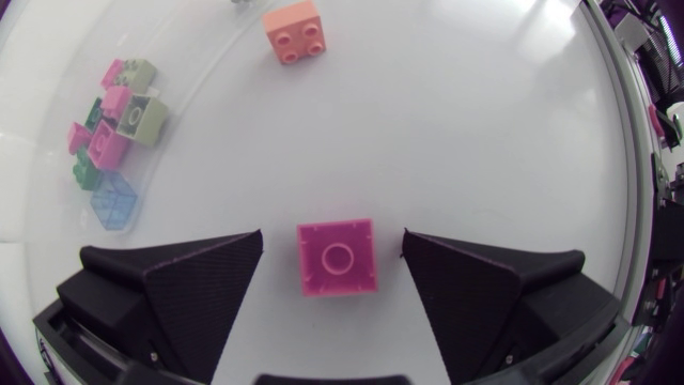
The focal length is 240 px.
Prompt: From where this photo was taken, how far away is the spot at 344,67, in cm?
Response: 13.7 cm.

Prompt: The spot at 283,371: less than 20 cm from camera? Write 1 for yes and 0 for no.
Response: 1

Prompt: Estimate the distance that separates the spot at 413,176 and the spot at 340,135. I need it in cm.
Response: 4.4 cm.

